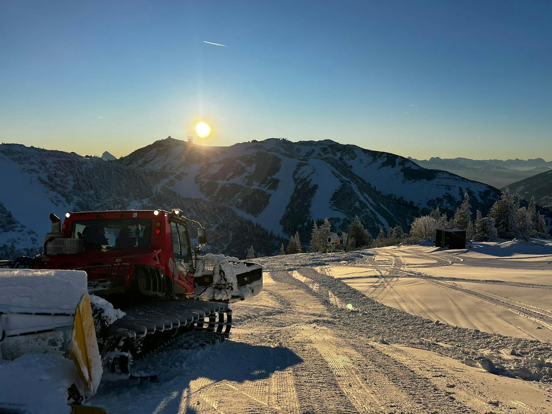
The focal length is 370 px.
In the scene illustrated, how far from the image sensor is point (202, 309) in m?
6.15

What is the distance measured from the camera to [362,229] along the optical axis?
56.0 m

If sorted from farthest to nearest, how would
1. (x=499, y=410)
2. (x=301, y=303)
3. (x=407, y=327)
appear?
(x=301, y=303), (x=407, y=327), (x=499, y=410)

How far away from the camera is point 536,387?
4.79 metres

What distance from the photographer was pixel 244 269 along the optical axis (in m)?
9.06

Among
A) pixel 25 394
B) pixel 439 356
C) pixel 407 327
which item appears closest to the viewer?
pixel 25 394

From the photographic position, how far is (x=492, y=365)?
5679 mm

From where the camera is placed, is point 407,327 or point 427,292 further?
point 427,292

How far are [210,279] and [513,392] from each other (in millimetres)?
6145

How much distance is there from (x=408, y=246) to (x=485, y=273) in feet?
58.1

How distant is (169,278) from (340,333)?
371 centimetres

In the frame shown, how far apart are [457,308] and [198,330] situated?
22.4 feet

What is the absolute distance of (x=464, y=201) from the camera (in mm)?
48599

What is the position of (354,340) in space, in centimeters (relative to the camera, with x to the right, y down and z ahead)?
(153, 260, 717)

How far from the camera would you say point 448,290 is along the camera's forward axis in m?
12.2

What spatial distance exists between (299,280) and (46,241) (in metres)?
10.9

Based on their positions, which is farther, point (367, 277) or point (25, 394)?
point (367, 277)

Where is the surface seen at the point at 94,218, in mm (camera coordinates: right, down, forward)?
(-3454, 218, 6996)

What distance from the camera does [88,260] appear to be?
597 centimetres

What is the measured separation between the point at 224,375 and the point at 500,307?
780 centimetres

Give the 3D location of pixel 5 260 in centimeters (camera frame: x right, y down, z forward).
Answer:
(-450, 90, 608)

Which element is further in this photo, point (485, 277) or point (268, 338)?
point (485, 277)

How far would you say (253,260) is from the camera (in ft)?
84.0
